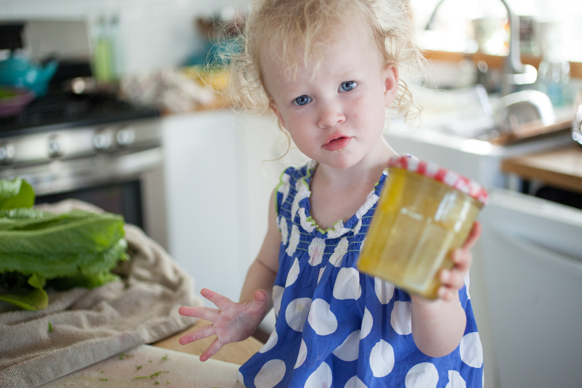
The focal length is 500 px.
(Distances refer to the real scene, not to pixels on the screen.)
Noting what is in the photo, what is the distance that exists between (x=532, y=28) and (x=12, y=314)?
216 centimetres

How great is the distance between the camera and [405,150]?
5.58ft

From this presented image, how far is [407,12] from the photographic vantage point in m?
0.82

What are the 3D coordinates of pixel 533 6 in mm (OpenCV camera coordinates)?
(1133, -877, 2357)

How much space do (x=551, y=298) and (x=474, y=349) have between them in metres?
0.62

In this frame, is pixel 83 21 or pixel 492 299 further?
pixel 83 21

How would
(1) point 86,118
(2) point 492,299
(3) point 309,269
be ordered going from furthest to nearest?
1. (1) point 86,118
2. (2) point 492,299
3. (3) point 309,269

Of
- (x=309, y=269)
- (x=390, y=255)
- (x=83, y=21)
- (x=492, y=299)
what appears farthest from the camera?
(x=83, y=21)

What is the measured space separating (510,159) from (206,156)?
1.40 m

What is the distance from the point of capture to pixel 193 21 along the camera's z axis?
9.48 feet

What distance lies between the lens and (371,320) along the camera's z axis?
0.66 m

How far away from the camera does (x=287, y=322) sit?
742 millimetres

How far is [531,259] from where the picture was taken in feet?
4.06

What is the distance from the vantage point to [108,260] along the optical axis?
83 centimetres

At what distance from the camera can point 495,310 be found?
1.35 meters

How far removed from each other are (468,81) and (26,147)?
189 centimetres

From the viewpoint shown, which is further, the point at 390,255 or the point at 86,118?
the point at 86,118

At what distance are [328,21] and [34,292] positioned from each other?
24.6 inches

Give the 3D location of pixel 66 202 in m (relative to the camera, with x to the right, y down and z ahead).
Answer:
(-0.53, 0.02, 1.20)

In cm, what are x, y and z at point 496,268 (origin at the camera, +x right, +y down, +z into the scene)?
(55, 20, 135)

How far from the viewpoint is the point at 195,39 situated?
115 inches

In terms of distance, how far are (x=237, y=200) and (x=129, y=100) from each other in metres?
0.70

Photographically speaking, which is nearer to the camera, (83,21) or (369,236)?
(369,236)
